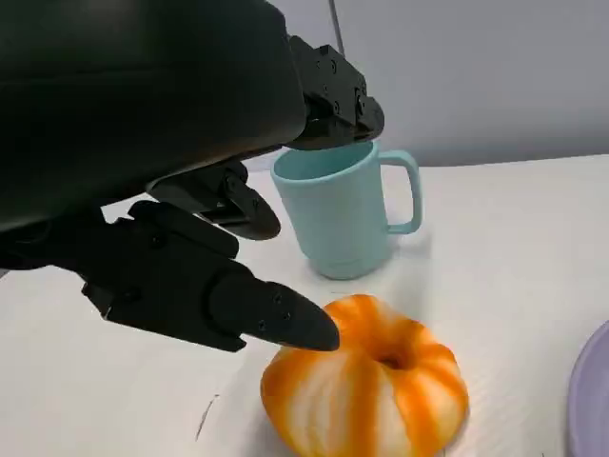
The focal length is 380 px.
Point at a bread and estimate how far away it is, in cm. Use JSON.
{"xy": [366, 394], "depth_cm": 17.4}
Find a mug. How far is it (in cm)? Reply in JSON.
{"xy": [344, 212], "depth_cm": 26.3}
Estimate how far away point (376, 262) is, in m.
0.305
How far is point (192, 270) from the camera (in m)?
0.097
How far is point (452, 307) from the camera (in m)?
0.260
